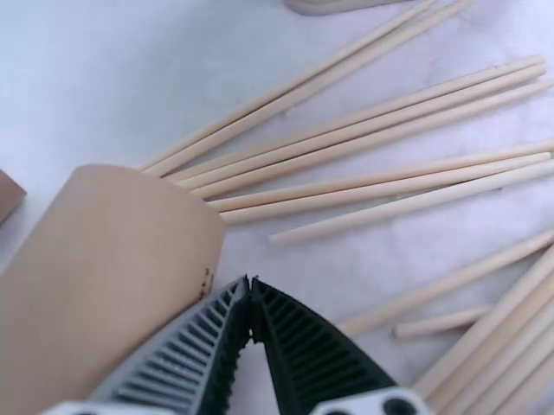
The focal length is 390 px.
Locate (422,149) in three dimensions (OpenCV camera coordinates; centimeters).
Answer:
(6.7, -2.7, 18.0)

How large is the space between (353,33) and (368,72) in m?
0.025

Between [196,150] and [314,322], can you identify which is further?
[196,150]

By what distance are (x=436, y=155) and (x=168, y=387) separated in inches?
5.88

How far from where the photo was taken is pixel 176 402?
0.077 metres

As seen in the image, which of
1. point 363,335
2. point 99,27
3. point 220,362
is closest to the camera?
point 220,362

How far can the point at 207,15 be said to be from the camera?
217 millimetres

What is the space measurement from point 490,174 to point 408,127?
4.1cm

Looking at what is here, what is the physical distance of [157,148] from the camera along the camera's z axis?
190 mm

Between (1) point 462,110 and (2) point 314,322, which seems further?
(1) point 462,110

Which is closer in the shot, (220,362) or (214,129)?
(220,362)

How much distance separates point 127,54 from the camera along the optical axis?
214 millimetres

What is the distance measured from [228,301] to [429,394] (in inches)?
3.23

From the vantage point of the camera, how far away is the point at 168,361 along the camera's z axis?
88 mm

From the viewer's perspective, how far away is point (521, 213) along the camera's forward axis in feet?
0.542

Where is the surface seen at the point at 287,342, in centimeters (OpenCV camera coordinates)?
(0.3, 3.3, 9.6)

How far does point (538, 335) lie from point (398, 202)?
70mm

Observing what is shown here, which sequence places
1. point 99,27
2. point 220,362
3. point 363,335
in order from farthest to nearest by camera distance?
point 99,27 → point 363,335 → point 220,362

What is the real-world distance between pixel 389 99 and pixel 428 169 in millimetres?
41

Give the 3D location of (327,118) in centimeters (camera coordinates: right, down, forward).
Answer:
(2.4, -4.4, 18.9)

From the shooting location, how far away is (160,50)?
0.212 meters

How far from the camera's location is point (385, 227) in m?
0.169

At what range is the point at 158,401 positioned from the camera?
7.7cm
